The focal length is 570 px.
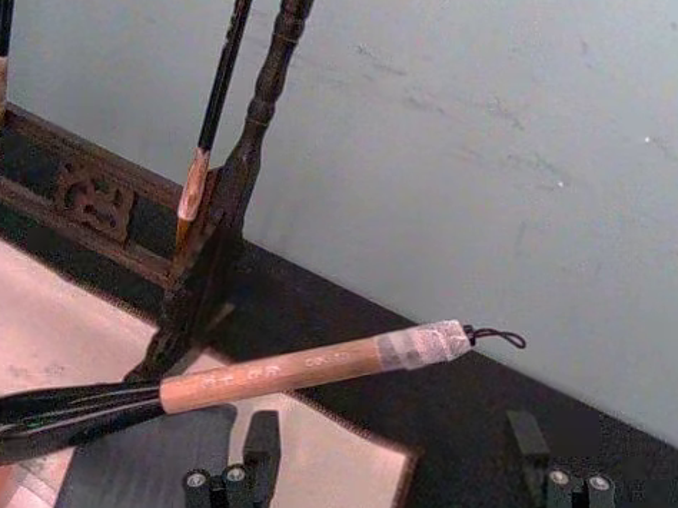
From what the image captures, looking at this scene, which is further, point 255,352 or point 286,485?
point 255,352

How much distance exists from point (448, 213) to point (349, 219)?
0.081 meters

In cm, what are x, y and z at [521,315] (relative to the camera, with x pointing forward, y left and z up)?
(44.6, -14.6, -4.9)

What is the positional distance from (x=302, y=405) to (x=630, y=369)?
269 millimetres

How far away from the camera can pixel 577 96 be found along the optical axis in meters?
0.378

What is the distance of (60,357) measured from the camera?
0.312m

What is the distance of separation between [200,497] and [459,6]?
35.5 cm

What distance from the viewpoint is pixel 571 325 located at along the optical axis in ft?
1.430

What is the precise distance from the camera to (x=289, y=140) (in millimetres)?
456

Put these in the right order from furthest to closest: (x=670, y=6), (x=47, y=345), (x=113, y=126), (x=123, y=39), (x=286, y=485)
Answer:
(x=113, y=126) → (x=123, y=39) → (x=670, y=6) → (x=47, y=345) → (x=286, y=485)

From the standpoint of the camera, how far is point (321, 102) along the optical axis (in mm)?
437

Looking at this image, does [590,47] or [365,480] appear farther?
[590,47]

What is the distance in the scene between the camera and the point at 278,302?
1.401 ft

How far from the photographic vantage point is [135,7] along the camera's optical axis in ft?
1.507

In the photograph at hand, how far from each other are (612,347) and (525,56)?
9.15 inches

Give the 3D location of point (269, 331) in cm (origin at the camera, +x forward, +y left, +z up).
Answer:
(39.4, 4.8, -5.4)

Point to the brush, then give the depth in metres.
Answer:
[200, 395], 0.207 metres

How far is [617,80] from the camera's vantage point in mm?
366
